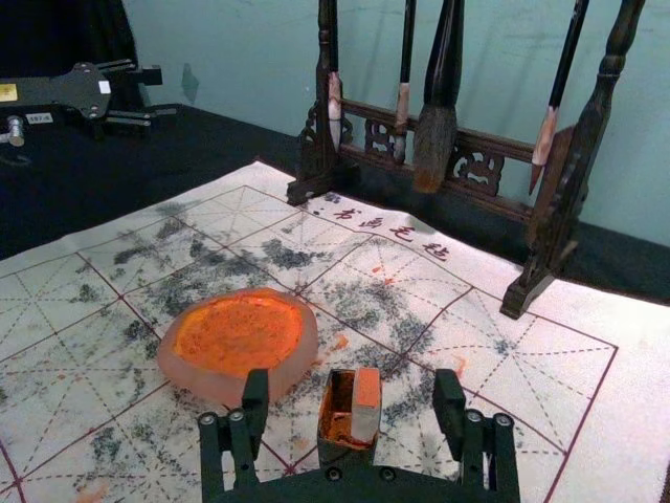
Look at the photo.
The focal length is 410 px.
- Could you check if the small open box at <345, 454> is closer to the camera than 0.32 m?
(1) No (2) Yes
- 2
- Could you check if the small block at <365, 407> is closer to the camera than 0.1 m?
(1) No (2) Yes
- 1
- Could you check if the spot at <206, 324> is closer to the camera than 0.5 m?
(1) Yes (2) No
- 1
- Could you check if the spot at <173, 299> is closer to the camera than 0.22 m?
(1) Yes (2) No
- 2
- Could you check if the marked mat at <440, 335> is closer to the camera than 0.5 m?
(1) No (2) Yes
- 2
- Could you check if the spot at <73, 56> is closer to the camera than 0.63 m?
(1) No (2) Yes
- 1
